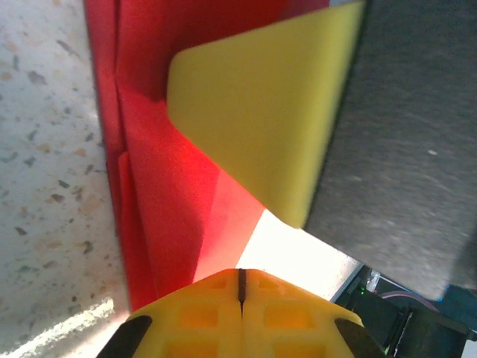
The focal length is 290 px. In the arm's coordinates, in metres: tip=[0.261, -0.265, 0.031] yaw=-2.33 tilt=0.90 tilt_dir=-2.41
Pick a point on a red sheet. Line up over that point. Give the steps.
Red sheet: at (186, 219)
Spot straight below the gripper: (202, 258)
Gap right in the picture ≈ -0.005 m
Gap up in the picture ≈ 0.021 m
Picture right, in the arm's axes = (cos(yaw), sin(yaw)) = (cos(-2.33), sin(-2.33)) = (-0.688, -0.725)
Picture up, in the arm's axes = (-sin(yaw), cos(yaw)) = (0.725, -0.688)
Move = gap right * picture right + gap up * picture up = -0.005 * (-0.688, -0.725) + 0.021 * (0.725, -0.688) = (0.019, -0.011) m
Goal = tip + move = (0.261, -0.265) + (0.019, -0.011) = (0.280, -0.276) m
Distance to move = sqrt(0.019^2 + (-0.011)^2) = 0.022 m
Lined up to begin with (within 0.02 m)? 0.022 >= 0.02, so no
